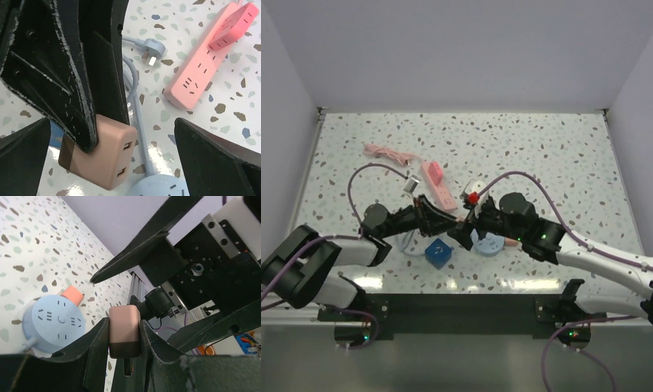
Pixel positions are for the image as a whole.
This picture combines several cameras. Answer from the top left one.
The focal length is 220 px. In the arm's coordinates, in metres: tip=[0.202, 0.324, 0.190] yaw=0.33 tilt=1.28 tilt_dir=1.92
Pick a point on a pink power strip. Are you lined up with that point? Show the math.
Pink power strip: at (208, 69)
Where the gripper would land if lowered straight down: (112, 123)
Offset right in the image ≈ 0.135 m
Offset up in the image ≈ 0.123 m
Image right, in the arm's axes = (cos(yaw), sin(yaw)) = (cos(0.33), sin(0.33)) = (0.946, 0.324)
Image up, in the arm's axes = (-sin(yaw), cos(yaw)) = (-0.324, 0.946)
Move = offset right * image right + offset up * image up = 0.135 * (0.946, 0.324) + 0.123 * (-0.324, 0.946) = (0.088, 0.160) m
Target = tip + move = (0.202, 0.324) + (0.088, 0.160) = (0.290, 0.484) m
Distance to move = sqrt(0.088^2 + 0.160^2) = 0.183 m
Lined up (within 0.02 m)? 0.183 >= 0.02, so no
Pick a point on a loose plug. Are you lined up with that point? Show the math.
Loose plug: at (145, 53)
Where the gripper would land if lowered straight down: (112, 123)
Offset right in the image ≈ 0.043 m
Offset up in the image ≈ 0.160 m
Image right, in the arm's axes = (cos(yaw), sin(yaw)) = (cos(0.33), sin(0.33)) = (0.946, 0.324)
Image up, in the arm's axes = (-sin(yaw), cos(yaw)) = (-0.324, 0.946)
Move = offset right * image right + offset up * image up = 0.043 * (0.946, 0.324) + 0.160 * (-0.324, 0.946) = (-0.011, 0.165) m
Target = tip + move = (0.202, 0.324) + (-0.011, 0.165) = (0.191, 0.489) m
Distance to move = sqrt((-0.011)^2 + 0.165^2) = 0.165 m
Lined up (within 0.02 m)? 0.165 >= 0.02, so no
